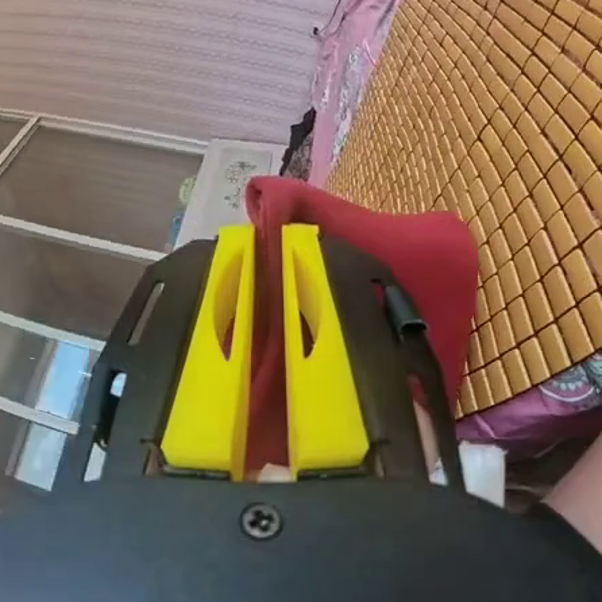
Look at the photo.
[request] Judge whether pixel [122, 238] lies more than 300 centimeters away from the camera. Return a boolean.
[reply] False
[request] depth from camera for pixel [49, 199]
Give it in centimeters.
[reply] 197.2 centimeters
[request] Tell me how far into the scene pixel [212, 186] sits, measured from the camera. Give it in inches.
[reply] 83.7 inches
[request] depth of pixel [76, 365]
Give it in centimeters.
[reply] 166.8 centimeters
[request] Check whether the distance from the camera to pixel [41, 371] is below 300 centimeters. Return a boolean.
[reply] True
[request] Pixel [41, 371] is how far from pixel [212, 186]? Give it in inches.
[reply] 55.2 inches
